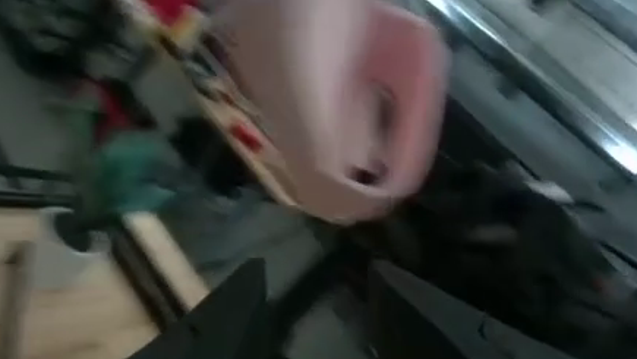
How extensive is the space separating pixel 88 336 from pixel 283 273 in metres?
2.858

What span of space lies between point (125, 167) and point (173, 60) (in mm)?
2015

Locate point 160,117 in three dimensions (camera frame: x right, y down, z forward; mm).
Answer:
(-1146, -443, 3361)

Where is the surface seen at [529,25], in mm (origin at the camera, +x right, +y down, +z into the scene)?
(1800, -1319, 4312)

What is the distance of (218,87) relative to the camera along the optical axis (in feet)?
8.352

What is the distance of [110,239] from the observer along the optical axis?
81.9 centimetres

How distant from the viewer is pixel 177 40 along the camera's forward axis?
8.845 ft

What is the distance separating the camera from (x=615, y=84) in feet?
12.976

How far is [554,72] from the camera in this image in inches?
165.23

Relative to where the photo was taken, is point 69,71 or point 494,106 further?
point 494,106

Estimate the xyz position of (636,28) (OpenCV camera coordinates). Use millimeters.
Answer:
(2201, -1046, 3545)

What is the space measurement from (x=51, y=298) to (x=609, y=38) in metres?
4.423

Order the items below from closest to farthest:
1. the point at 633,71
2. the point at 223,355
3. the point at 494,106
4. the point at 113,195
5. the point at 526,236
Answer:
the point at 223,355, the point at 526,236, the point at 113,195, the point at 633,71, the point at 494,106

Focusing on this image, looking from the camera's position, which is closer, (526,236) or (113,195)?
(526,236)

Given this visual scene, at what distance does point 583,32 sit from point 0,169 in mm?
4283

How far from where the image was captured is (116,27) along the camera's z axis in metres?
3.274

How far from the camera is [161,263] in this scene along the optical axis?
0.887 m

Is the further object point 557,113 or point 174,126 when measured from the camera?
point 557,113

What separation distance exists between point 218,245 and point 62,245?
207.3 centimetres

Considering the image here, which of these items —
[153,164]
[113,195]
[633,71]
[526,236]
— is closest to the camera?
[526,236]

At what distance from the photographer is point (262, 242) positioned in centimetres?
357.9

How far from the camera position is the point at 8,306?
21.97 inches

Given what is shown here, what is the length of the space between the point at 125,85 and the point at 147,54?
10.09 inches
